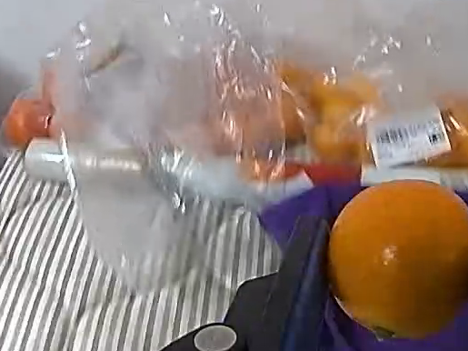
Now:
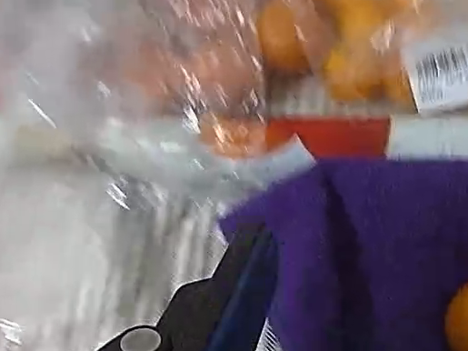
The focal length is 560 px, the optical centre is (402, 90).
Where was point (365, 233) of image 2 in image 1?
hidden
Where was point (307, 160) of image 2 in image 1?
[309, 185]
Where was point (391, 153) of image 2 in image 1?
[363, 182]
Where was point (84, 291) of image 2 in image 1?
[144, 268]
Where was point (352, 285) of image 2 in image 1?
hidden
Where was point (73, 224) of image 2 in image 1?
[133, 225]
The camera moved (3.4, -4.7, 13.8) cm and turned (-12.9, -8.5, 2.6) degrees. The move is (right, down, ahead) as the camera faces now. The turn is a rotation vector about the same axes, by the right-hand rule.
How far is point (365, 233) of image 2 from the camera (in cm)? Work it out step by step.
In image 1: hidden, so can't triangulate
Depth by eye ≈ 21.0 cm
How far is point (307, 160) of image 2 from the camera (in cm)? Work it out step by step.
In image 1: (309, 185)
Lens distortion: small
With the camera's turn undone = (309, 185) rotated by (12.9, 8.5, -2.6) degrees = (395, 60)
Parallax in y = 60 - 160 = -100 px
Pixels from centre = 60 - 90 = -30 px
Depth = (focal length · move down - pixels from centre · move ahead) / parallax = (560 · (-4.7) - (-30) · 13.8) / (-100) = (-2632 - (-414)) / (-100) = -2218 / (-100) = 22.2 cm
